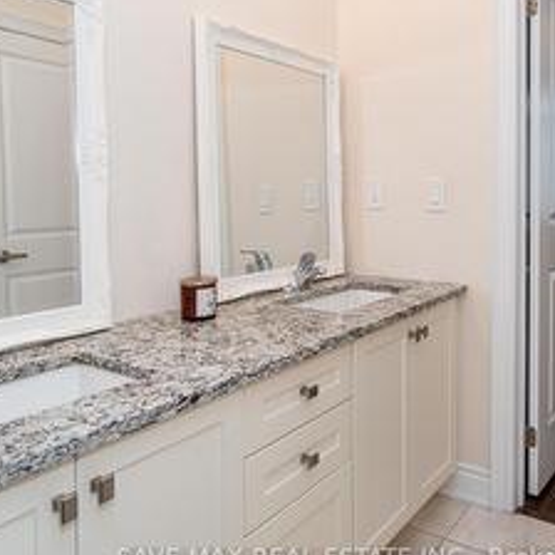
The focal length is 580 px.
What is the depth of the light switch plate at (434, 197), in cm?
224.4
